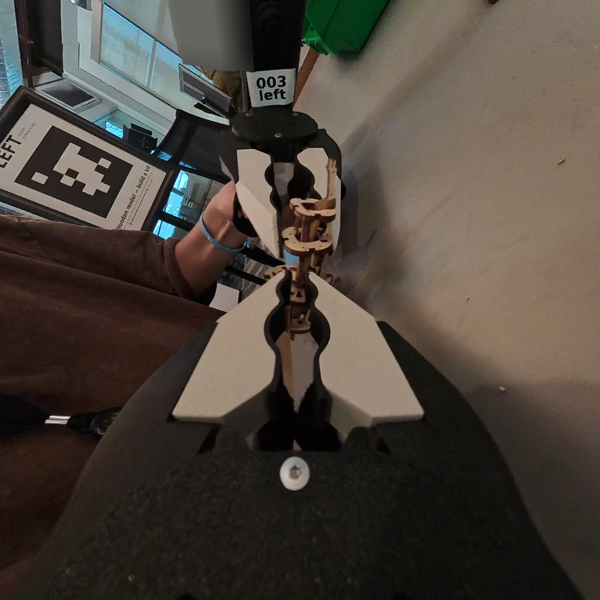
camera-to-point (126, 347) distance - 11.3 inches
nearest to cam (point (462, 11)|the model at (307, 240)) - the model at (307, 240)
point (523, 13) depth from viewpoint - 5.2 inches
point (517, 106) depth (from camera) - 4.7 inches
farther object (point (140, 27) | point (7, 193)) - point (140, 27)
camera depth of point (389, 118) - 8.4 inches
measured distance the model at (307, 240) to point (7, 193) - 26.5 inches
